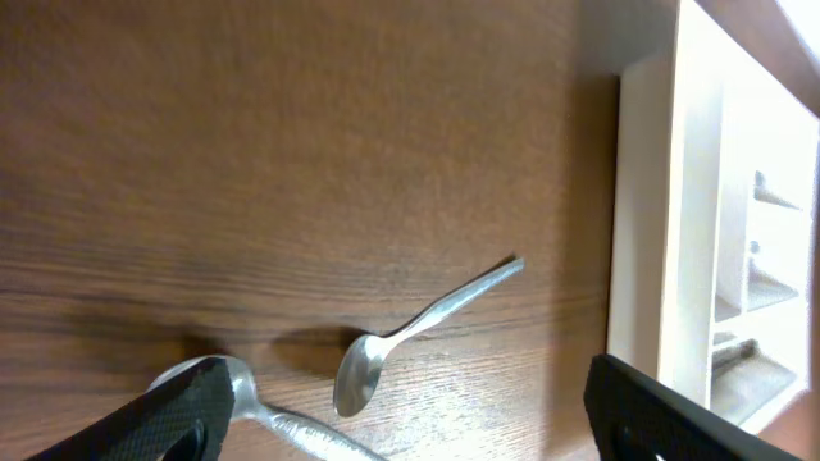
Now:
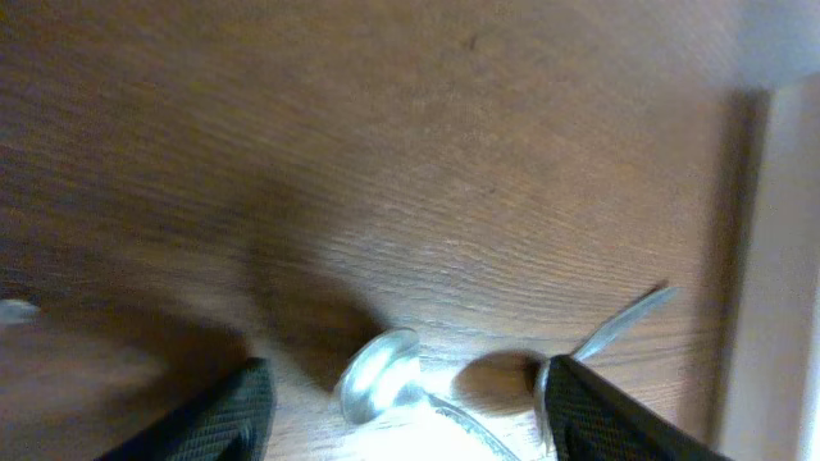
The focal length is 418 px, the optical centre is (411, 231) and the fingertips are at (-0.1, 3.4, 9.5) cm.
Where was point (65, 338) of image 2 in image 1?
out of view
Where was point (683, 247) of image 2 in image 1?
[531, 225]
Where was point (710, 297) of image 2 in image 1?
[580, 267]
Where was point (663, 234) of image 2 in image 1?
[503, 215]
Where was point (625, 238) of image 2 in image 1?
[455, 221]
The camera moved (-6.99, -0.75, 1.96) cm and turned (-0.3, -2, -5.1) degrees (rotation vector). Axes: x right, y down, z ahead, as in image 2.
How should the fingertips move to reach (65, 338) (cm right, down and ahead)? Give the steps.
Same point in image 1: out of view, so can't triangulate
Estimated depth ≈ 7.7 cm
Right of the camera = (x - centre x) · depth / focal length = (65 - 411) · 7.7 / 418 = -6.4 cm
Down from the camera = (y - centre y) · depth / focal length = (338 - 231) · 7.7 / 418 = 2.0 cm
From the fingertips = (right, down, depth) - fingertips = (-6.4, 2.0, 7.7) - (-0.1, 3.4, 9.5) = (-6.3, -1.4, -1.8) cm
Between the fingers? no
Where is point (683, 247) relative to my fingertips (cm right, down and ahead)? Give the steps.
Same point in image 1: (531, 225)
Lens distortion: small
With the camera's turn undone = (531, 225) rotated by (0.3, 2, 5.1) degrees = (547, 234)
Disparity in x = 547 - 683 = -136 px
Pixels from centre = 547 - 411 = 136 px
Depth = (focal length · move right - pixels from centre · move ahead) / disparity = (418 · (-6.99) - 136 · 1.96) / (-136) = (-2921.82 - 266.56) / (-136) = -3188.38 / (-136) = 23.4 cm
Right of the camera ≈ 15.4 cm
Down from the camera ≈ 0.9 cm
From the fingertips = (right, down, depth) - fingertips = (15.4, 0.9, 23.4) - (-0.1, 3.4, 9.5) = (15.5, -2.5, 13.9) cm
Between the fingers? no
